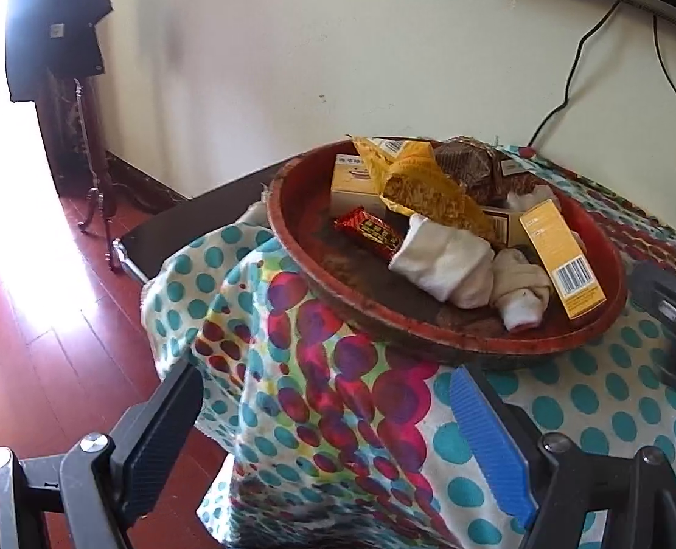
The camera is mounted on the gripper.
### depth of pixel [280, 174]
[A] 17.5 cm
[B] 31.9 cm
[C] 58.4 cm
B

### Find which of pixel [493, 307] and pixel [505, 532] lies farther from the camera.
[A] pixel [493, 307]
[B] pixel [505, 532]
A

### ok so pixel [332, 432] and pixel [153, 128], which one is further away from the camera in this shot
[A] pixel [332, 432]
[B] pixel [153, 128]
B

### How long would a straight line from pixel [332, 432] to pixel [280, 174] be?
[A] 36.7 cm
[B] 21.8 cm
B

